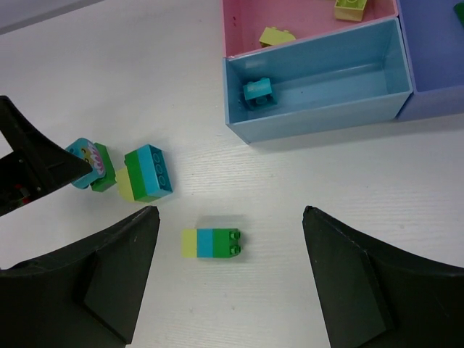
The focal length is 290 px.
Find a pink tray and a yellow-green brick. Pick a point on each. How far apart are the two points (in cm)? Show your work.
Pink tray: pixel (308, 18), depth: about 34.9 cm
Yellow-green brick: pixel (189, 235), depth: about 32.1 cm
Offset across the image: about 29.7 cm
Depth offset = 34.9 - 32.1 = 2.8 cm
Straight-line distance = sqrt(offset across the image^2 + depth offset^2) = sqrt(29.7^2 + 2.8^2) = 29.8 cm
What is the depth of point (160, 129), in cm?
39.6
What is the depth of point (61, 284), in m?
0.07
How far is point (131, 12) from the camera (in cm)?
45.5
